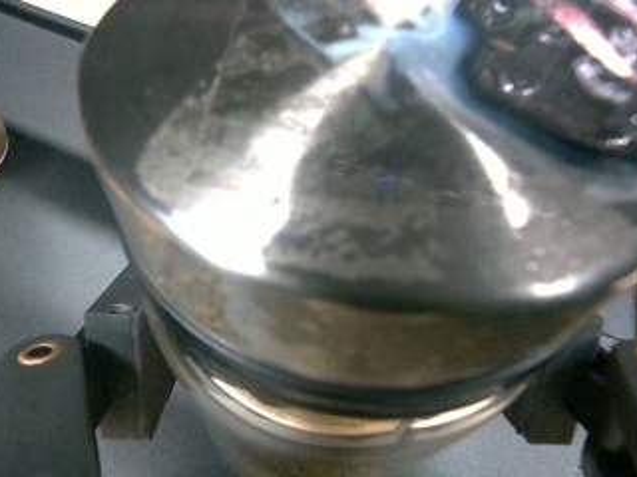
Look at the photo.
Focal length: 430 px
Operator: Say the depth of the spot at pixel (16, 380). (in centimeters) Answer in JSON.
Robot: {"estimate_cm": 5.5}
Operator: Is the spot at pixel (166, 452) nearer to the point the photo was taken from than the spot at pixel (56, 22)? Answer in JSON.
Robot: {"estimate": true}
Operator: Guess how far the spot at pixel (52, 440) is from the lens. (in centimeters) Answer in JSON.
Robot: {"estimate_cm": 4.7}
